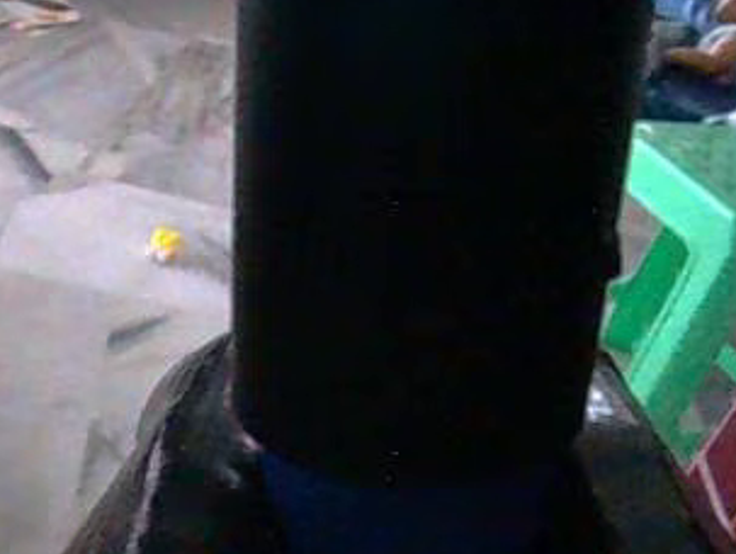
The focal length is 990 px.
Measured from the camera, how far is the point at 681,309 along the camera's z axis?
3.875 feet

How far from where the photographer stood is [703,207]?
46.31 inches

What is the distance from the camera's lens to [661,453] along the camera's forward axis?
7.3 cm

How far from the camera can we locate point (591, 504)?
66 millimetres
